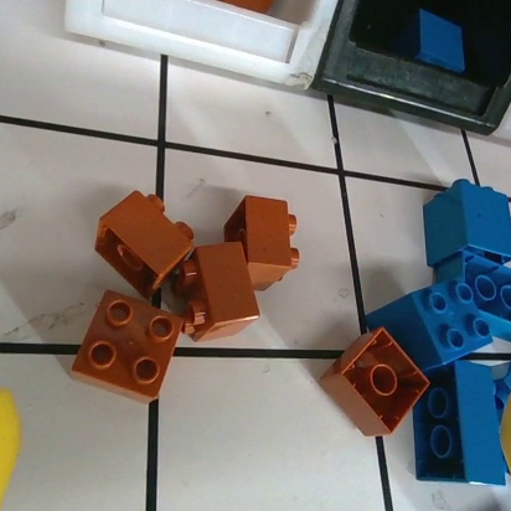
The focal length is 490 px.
- Would rotating the camera to the left push the orange-brown lego at <125, 352> further from the centre of view?
= no
- Suppose someone rolled the orange-brown lego at <125, 352> directly at the blue lego at <457, 424>. Would it head toward the left or right of the photo?
= right
- Sorting by position in the frame with the lowest in the image listed first, which of the blue lego at <457, 424> or the blue brick at <437, 325> comes first?
= the blue lego
- Would turning the camera to the left make the blue lego at <457, 424> drift toward the edge of the frame?
= yes
- Placing a thin print of this photo face up on a lightbox and looking down, which side would the blue brick at <437, 325> appear on: left or right?
= right
